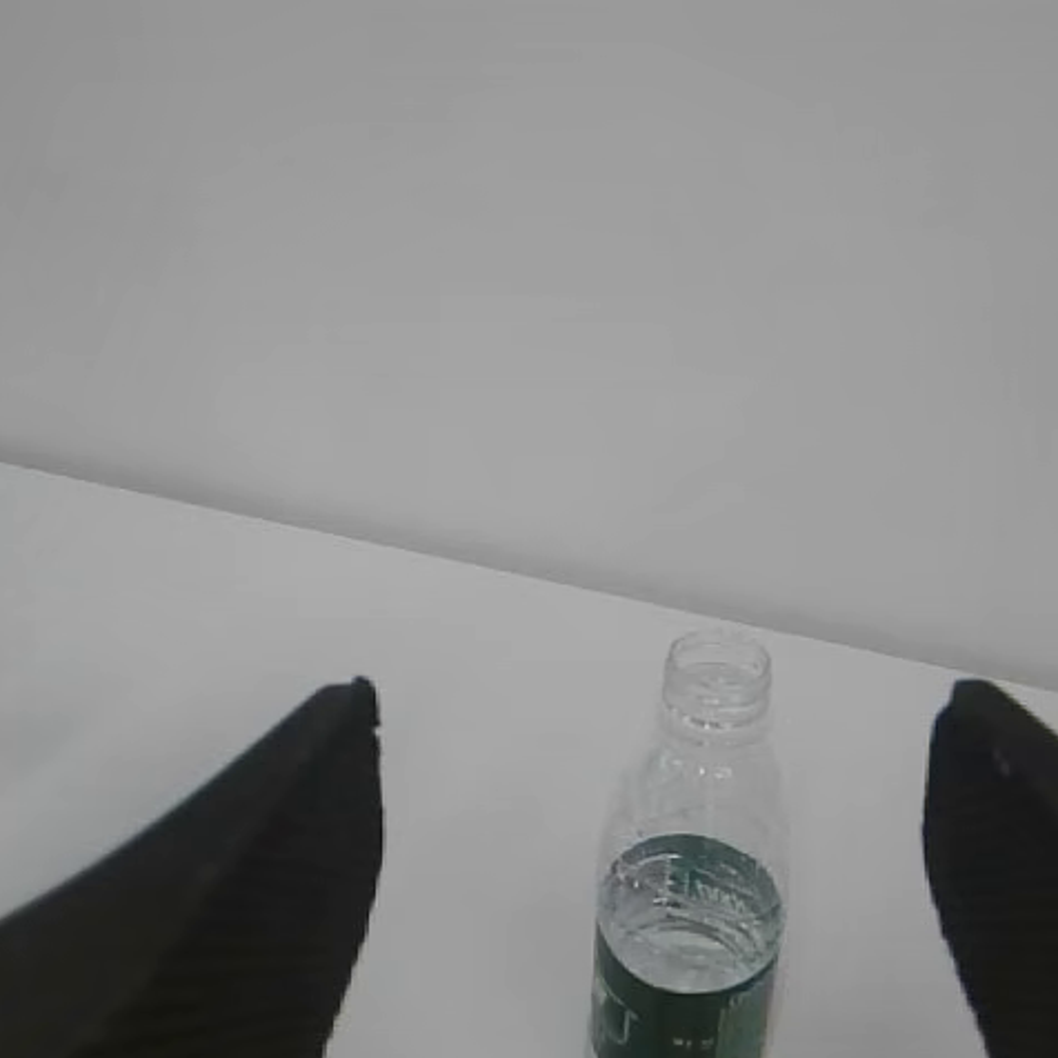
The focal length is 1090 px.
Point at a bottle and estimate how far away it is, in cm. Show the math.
Position in the image: (694, 912)
Endpoints: (603, 844), (786, 852)
Apparent size = sqrt((786 - 603)**2 + (852 - 844)**2) = 183 px
True size ~ 5.5 cm
Distance from the camera = focal length * true size / apparent size = 1090 * 5.5 / 183 = 32.8 cm
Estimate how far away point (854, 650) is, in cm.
61.3
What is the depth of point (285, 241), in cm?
63.2
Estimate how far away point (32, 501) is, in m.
0.720
